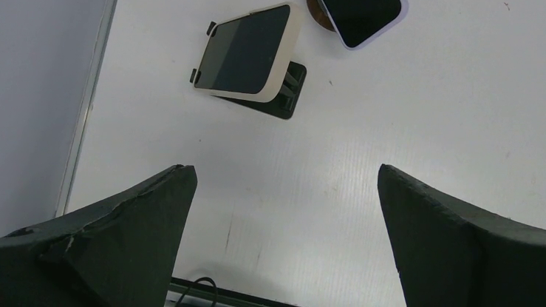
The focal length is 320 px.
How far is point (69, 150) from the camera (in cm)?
42.7
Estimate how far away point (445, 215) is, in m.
0.086
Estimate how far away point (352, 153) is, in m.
0.390
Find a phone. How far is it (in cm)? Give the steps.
Pixel: (247, 57)
Edge pixels: (232, 97), (262, 9)
Size in pixels = sqrt((262 - 232)^2 + (97 - 9)^2) = 93 px
True size: about 7.7 cm
Depth = focal length * true size / size in pixels = 320 * 7.7 / 93 = 26.5 cm
